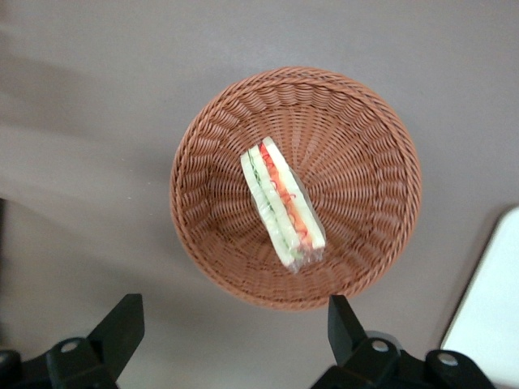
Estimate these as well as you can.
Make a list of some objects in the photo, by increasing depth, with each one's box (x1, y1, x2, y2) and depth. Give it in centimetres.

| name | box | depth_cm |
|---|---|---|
| wrapped sandwich | [241, 137, 326, 273] | 33.0 |
| brown wicker basket | [170, 67, 421, 310] | 39.3 |
| white rectangular board | [442, 207, 519, 387] | 46.0 |

